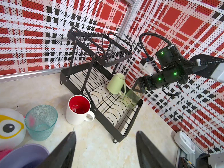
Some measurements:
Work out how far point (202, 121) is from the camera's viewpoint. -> 598 millimeters
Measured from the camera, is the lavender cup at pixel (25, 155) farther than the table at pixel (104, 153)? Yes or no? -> no
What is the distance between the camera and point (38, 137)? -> 255 millimeters
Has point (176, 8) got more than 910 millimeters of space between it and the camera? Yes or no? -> no
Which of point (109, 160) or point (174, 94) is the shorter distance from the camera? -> point (109, 160)
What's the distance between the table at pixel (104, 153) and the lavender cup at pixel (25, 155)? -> 250 millimeters
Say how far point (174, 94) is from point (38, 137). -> 719 millimeters
